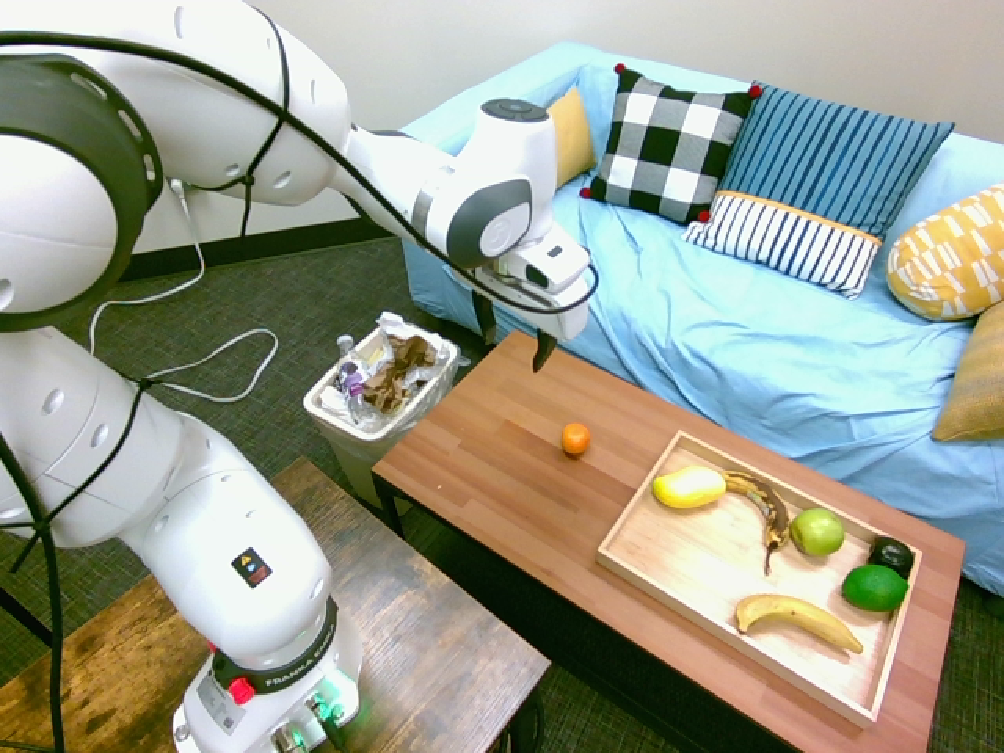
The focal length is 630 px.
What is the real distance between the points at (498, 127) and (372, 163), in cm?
21.8
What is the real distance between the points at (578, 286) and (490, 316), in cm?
17.0
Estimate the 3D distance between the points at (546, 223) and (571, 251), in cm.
4.7
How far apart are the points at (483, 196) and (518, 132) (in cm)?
7.5
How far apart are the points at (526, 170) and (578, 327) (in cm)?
20.7
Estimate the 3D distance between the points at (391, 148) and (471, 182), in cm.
10.4
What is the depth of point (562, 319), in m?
0.751
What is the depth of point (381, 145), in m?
0.641
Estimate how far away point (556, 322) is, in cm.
76.4
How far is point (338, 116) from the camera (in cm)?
39.4
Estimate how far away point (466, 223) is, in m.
0.591
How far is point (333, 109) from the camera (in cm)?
39.1
